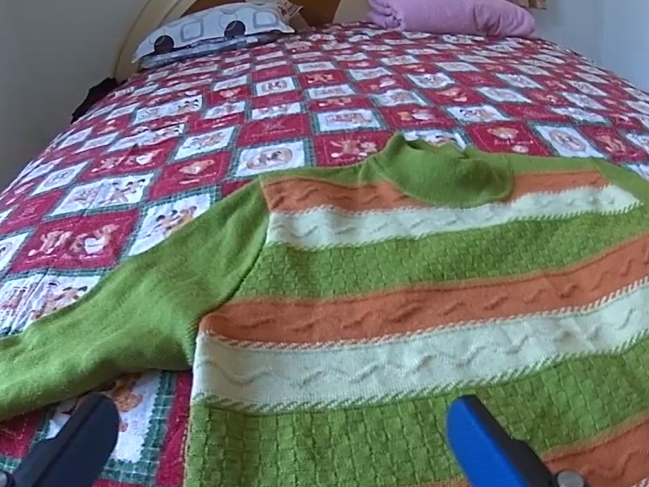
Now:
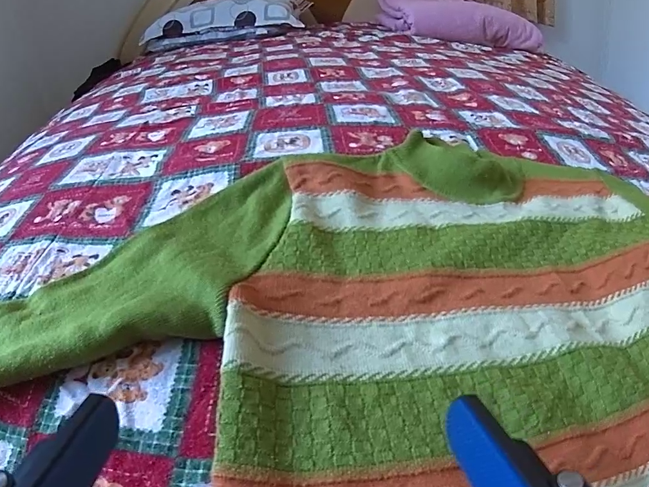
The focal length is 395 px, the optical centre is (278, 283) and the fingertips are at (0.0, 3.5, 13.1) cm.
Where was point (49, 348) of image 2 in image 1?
[37, 385]
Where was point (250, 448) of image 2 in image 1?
[215, 479]
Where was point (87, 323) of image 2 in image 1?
[71, 359]
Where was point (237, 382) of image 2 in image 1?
[204, 415]
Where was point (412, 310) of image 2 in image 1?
[386, 330]
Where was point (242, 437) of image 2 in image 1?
[208, 469]
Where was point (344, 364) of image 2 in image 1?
[312, 392]
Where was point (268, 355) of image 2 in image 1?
[237, 385]
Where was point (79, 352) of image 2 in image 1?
[64, 387]
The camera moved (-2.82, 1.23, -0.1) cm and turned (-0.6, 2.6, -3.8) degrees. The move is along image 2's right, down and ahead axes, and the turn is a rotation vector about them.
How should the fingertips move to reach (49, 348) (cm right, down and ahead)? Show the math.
Match in image 1: (37, 385)
Lens distortion: too large to triangulate
Depth: about 19.9 cm
Right of the camera: about -13.2 cm
Down from the camera: about 3.7 cm
From the fingertips = (right, down, depth) - fingertips = (-13.2, 3.7, 19.9) - (0.0, 3.5, 13.1) = (-13.2, 0.2, 6.8) cm
Is that point where the fingertips would close? no
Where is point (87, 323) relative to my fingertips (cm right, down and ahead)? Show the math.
Match in image 1: (71, 359)
Lens distortion: too large to triangulate
Depth: about 21.3 cm
Right of the camera: about -11.2 cm
Down from the camera: about 2.3 cm
From the fingertips = (right, down, depth) - fingertips = (-11.2, 2.3, 21.3) - (0.0, 3.5, 13.1) = (-11.2, -1.2, 8.2) cm
Is that point where the fingertips would close? no
